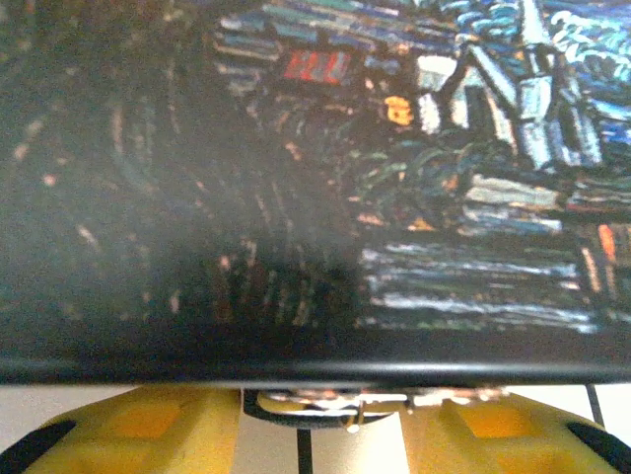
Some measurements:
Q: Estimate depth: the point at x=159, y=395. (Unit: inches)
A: 2.9 inches
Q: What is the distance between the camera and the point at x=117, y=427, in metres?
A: 0.066 metres
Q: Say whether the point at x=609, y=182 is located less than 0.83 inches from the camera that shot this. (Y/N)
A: N
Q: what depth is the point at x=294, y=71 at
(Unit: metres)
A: 0.043 metres
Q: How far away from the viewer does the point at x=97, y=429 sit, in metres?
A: 0.062 metres
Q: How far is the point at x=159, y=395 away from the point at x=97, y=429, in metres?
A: 0.012 metres
